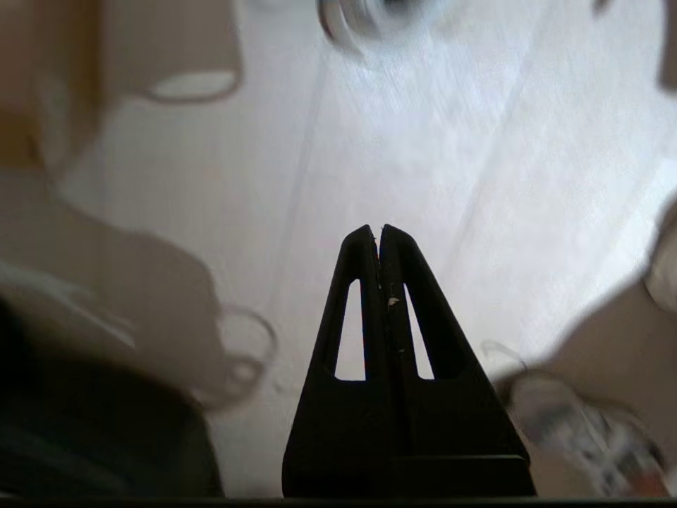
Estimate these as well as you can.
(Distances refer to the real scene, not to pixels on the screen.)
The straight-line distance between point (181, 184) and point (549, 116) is 15.9 inches.
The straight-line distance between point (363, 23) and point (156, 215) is 11.6 inches.
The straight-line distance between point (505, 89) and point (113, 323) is 20.9 inches.
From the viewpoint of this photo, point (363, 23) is 16.9 inches away.
